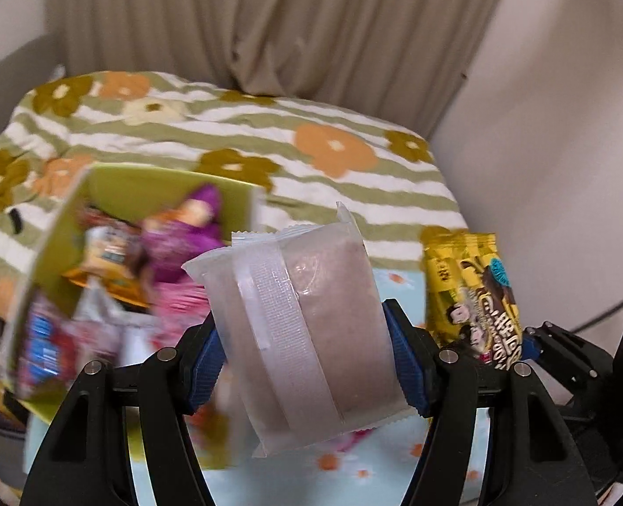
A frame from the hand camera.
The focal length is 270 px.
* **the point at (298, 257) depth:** 4.1 in
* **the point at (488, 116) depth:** 30.4 in
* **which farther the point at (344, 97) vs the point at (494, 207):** The point at (344, 97)
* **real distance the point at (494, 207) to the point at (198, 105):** 43.6 in
